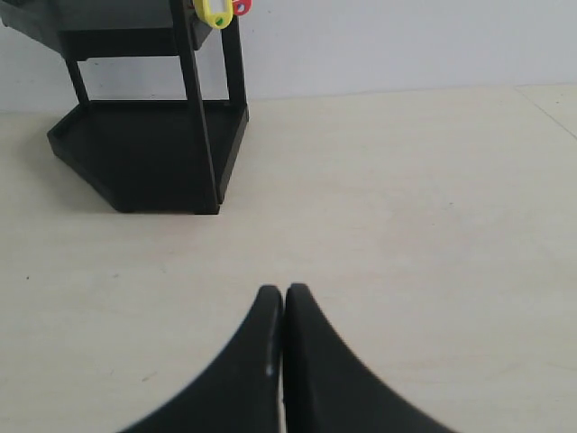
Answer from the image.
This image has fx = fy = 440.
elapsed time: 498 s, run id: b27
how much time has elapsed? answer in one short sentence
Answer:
498 seconds have elapsed.
How far does the spot located at (215,17) lie from the point of view of this shot? (in centimeters) Roughly is fine. Spell it out.
Answer:
Thirty-seven centimetres
Distance, pixel (129,204) to pixel (179,283)? (in centimeters) Roughly is fine. Spell it out.
Answer:
Twelve centimetres
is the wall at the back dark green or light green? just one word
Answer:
white
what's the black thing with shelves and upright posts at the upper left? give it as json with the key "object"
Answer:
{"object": "rack"}
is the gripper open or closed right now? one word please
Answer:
closed
How much distance lies between pixel (161,390) and the spot located at (215,17), point to point? (in centimeters) Roughly is fine. Spell it out.
Answer:
Twenty-eight centimetres
